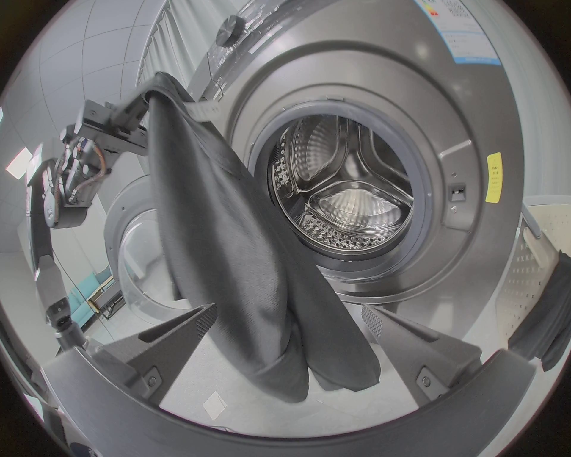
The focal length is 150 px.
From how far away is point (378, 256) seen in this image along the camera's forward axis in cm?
27.6

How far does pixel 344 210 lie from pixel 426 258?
38.1 cm

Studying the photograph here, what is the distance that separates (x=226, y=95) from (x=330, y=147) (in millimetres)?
344

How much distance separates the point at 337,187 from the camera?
1.693 feet

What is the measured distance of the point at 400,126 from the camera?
125 mm

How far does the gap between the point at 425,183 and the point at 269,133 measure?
0.740 ft

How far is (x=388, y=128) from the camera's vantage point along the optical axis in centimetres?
13.2

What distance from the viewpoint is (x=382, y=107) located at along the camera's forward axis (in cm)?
12.6

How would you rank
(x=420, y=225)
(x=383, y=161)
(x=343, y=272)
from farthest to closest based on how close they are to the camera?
(x=383, y=161)
(x=343, y=272)
(x=420, y=225)

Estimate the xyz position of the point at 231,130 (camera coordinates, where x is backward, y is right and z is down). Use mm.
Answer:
(-261, -106, -190)

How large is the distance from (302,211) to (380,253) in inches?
15.05

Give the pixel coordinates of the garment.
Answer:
(249, 279)

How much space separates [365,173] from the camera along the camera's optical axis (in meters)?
0.426

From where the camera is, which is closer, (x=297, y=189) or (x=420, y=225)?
(x=420, y=225)

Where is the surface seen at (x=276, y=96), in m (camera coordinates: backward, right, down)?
(-0.185, -0.015, -0.192)

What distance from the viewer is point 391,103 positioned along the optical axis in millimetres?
119

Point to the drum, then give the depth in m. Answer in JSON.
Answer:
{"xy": [351, 207], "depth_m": 0.523}

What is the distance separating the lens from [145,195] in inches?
10.91

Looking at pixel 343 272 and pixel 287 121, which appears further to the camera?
pixel 343 272
